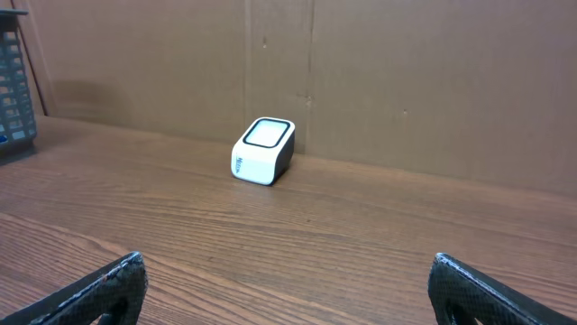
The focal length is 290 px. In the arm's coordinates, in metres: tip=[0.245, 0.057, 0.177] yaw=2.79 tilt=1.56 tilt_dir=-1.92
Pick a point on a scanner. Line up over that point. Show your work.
Scanner: pixel (262, 151)
Spot straight below the gripper: below the image
Error right in the image ~ -0.041 m
Error up in the image ~ 0.407 m
Image right, in the arm's axes = (cos(yaw), sin(yaw)) = (cos(2.79), sin(2.79)) = (-0.939, 0.344)
Image up, in the arm's axes = (-sin(yaw), cos(yaw)) = (-0.344, -0.939)
Move = error right * image right + error up * image up = -0.041 * (-0.939, 0.344) + 0.407 * (-0.344, -0.939) = (-0.102, -0.396) m
Target = tip + move = (0.245, 0.057) + (-0.102, -0.396) = (0.143, -0.339) m
Length of the move = sqrt((-0.102)**2 + (-0.396)**2) = 0.409 m
Already lined up (within 0.02 m)? 0.409 >= 0.02, so no
